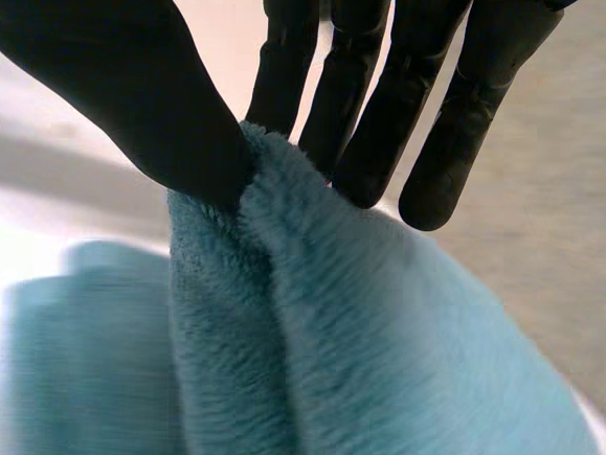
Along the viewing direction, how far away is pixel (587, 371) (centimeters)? 52.7 cm
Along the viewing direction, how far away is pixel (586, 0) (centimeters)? 60.5 cm
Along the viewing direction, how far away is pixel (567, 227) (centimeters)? 57.2 cm
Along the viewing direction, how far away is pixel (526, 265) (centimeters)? 60.2 cm
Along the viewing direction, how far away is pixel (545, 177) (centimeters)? 60.5 cm
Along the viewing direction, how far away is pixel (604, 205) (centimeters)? 54.5 cm
